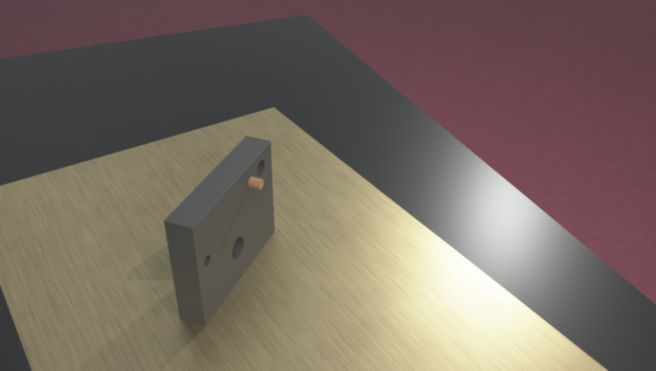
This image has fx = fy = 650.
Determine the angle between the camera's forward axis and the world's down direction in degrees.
56
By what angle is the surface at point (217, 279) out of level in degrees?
90
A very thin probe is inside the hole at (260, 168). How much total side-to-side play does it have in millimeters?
16
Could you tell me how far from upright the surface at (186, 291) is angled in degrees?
0
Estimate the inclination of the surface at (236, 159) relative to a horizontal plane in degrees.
0
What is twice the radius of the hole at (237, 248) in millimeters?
21
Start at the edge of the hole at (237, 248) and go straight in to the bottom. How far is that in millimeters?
6
